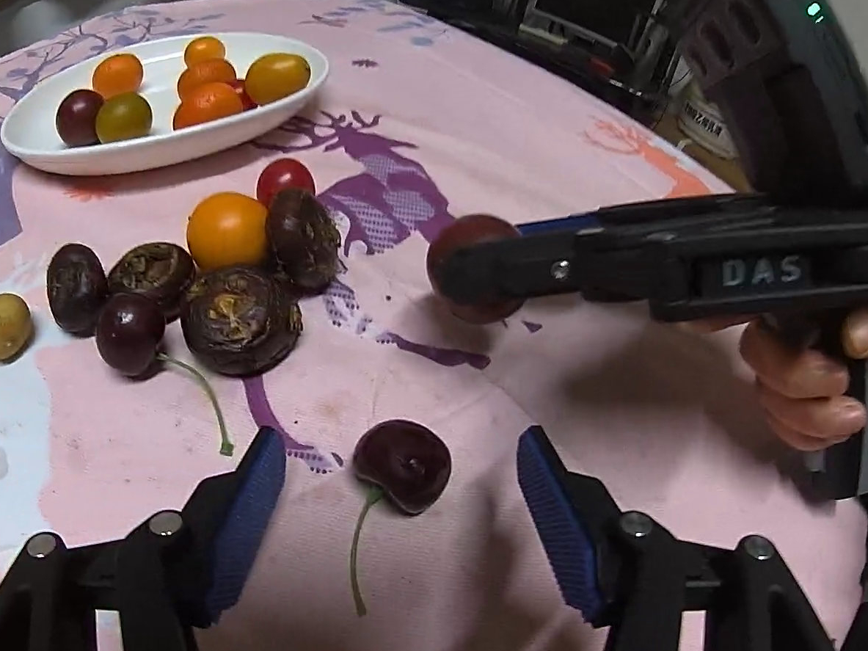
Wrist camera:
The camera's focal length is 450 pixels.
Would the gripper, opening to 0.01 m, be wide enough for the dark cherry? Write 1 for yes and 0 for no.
0
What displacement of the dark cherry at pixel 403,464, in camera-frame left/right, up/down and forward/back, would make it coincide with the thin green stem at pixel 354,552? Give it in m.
0.014 left, then 0.028 down, then 0.004 back
